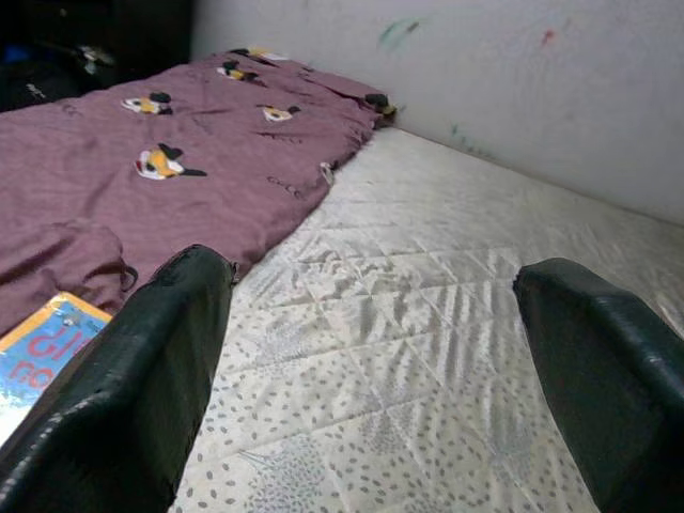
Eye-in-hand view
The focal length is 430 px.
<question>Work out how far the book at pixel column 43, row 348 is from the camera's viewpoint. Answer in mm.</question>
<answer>436</answer>
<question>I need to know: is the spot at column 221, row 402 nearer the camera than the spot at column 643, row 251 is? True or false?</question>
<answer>True</answer>
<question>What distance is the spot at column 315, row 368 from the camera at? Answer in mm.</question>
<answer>537</answer>
